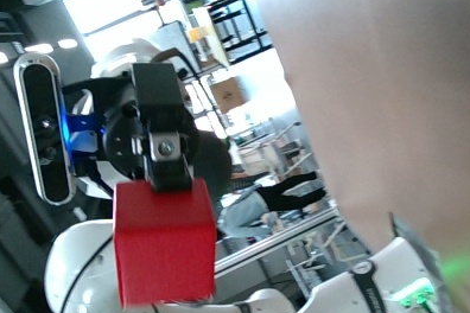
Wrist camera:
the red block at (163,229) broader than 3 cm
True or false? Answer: True
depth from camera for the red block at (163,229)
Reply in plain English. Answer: 29.9 cm from the camera.
